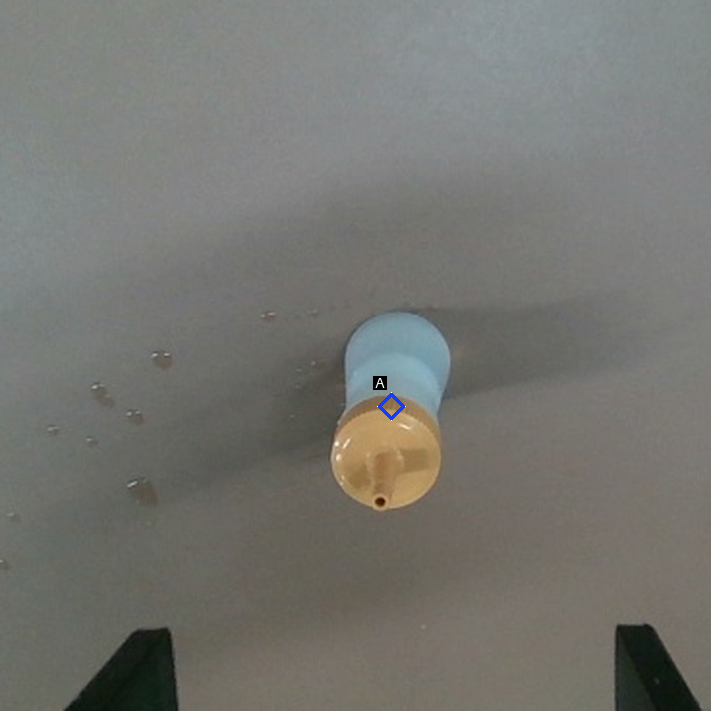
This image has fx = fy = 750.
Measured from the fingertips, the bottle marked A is 8.0 inches away.
